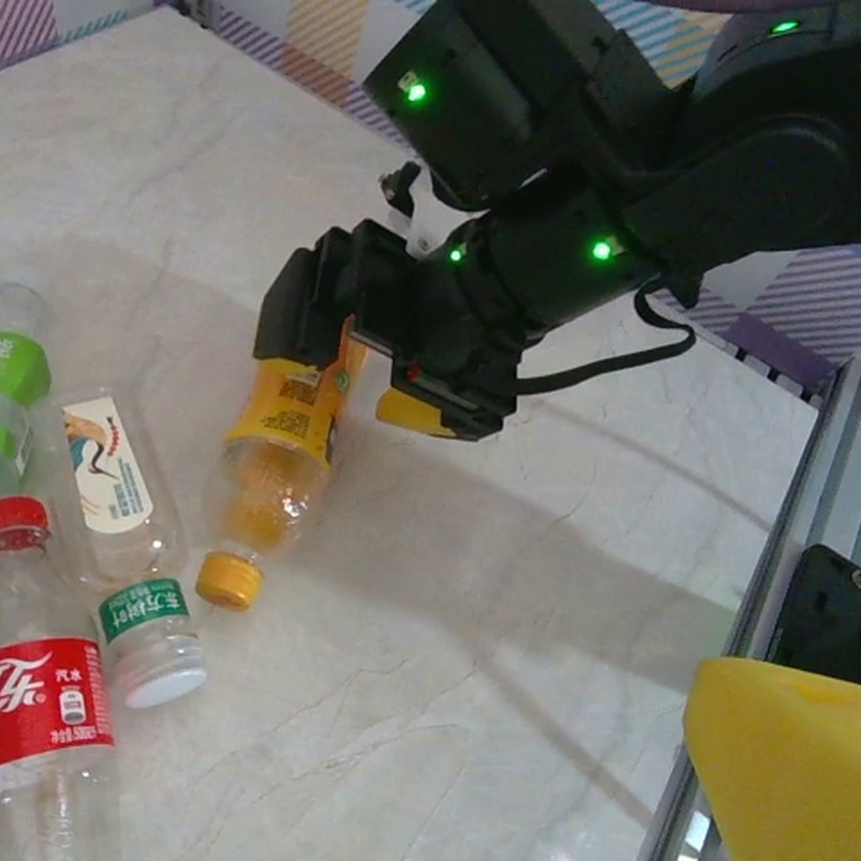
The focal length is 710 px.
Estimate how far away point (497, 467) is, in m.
0.459
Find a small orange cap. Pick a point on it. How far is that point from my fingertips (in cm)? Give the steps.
Where the fingertips would meet: pixel (332, 699), depth ≈ 9.3 cm
Small orange cap: pixel (226, 578), depth ≈ 34.0 cm
Ahead = object depth - fingertip depth = 34.0 - 9.3 = 24.7 cm
Right of the fingertips ≈ -4.9 cm
Down from the fingertips ≈ 3.5 cm
Straight-line distance = √(ahead² + right² + down²) = √(24.7² + (-4.9)² + 3.5²) = 25.4 cm
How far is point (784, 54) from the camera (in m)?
0.183
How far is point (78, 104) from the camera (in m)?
0.592
